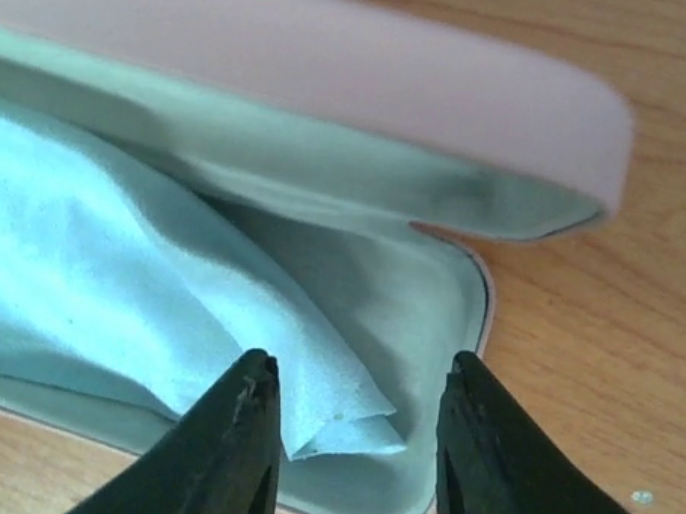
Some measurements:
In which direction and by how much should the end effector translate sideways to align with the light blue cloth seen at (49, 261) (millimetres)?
Left by 74mm.
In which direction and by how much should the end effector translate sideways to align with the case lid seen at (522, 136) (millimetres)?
Right by 17mm.
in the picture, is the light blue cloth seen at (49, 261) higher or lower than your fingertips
Higher.
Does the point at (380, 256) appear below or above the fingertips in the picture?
Above.
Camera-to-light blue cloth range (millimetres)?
140mm.
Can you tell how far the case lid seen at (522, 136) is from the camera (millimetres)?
63mm.
